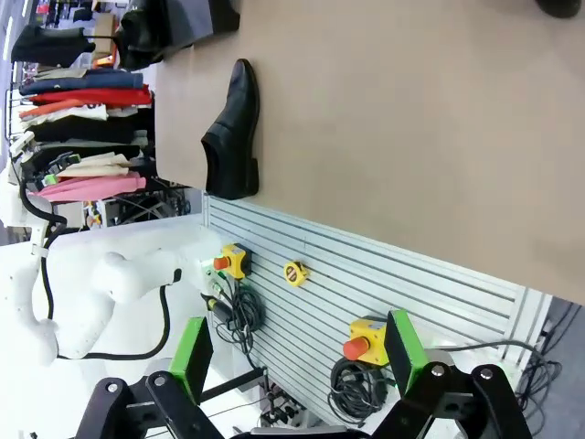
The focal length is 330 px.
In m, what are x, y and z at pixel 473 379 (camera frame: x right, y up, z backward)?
(0.060, -0.050, -0.090)

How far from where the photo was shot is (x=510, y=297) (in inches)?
17.03

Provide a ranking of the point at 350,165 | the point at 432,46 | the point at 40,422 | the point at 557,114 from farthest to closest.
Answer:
the point at 40,422
the point at 350,165
the point at 432,46
the point at 557,114

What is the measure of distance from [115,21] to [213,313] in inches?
264.15

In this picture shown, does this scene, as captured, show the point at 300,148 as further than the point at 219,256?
No

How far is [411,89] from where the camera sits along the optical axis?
0.37 m

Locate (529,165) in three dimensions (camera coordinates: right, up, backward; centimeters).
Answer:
(25.2, 6.5, -28.3)

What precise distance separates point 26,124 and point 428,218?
1979 millimetres

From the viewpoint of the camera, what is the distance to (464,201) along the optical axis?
35.0 cm

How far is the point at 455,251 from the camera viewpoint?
0.37 m

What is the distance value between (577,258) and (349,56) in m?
0.40

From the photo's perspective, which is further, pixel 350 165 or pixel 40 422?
pixel 40 422

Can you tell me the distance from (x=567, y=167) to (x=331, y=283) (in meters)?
0.55

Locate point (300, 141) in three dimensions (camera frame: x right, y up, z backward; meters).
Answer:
(0.013, 0.141, -0.538)

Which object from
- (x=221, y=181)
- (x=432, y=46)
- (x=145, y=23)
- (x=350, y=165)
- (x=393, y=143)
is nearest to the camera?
(x=432, y=46)

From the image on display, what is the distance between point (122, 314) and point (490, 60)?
218.0cm

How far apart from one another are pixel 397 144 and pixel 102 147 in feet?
6.03

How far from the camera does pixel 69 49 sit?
141.0 centimetres

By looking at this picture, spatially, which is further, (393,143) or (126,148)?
(126,148)

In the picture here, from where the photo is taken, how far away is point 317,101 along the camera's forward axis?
1.619 ft

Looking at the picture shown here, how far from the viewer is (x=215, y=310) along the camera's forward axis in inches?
44.25

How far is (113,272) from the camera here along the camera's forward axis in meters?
0.82

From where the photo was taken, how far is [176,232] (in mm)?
2132
